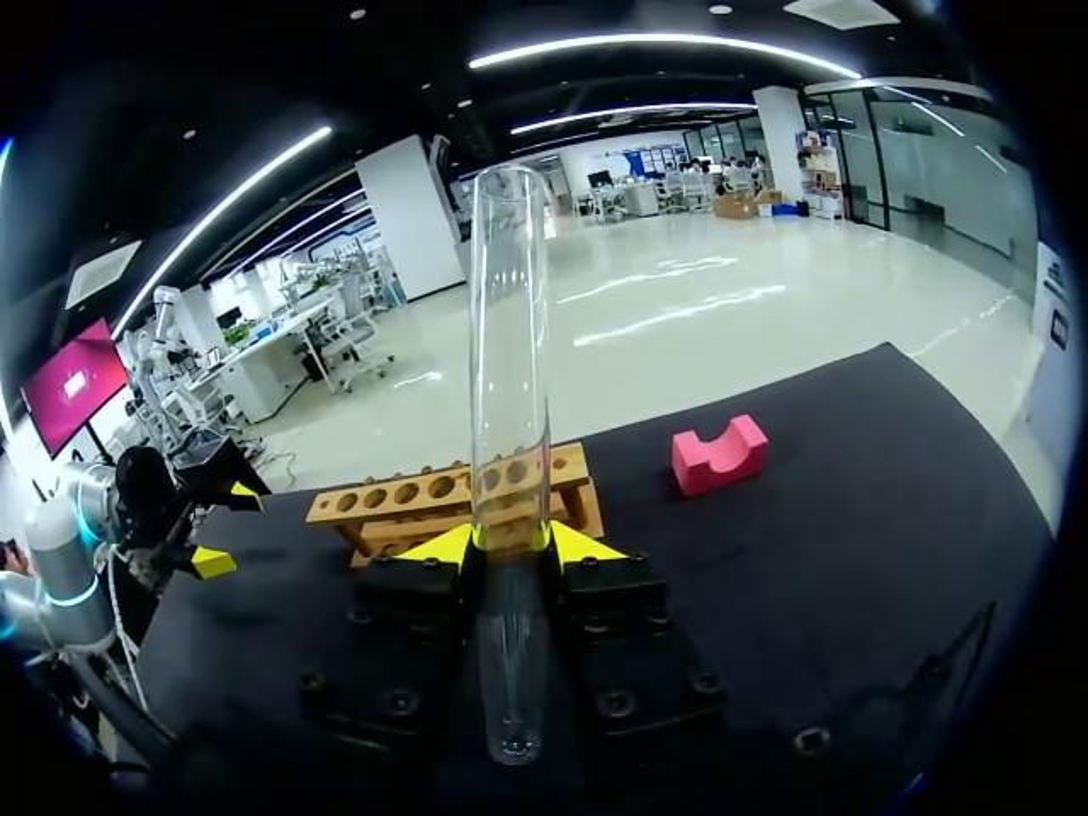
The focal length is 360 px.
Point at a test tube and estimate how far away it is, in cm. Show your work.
Position in the image: (512, 442)
Edges: (473, 464), (549, 464)
Apparent size = 549 − 473 = 76 px
Real size ≈ 2.0 cm
Depth = focal length × real size ÷ apparent size = 360 × 2.0 ÷ 76 = 9.5 cm
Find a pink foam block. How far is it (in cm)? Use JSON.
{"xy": [704, 466], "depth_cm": 25.7}
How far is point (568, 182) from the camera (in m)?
5.686
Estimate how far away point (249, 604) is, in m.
0.274
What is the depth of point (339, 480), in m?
1.868
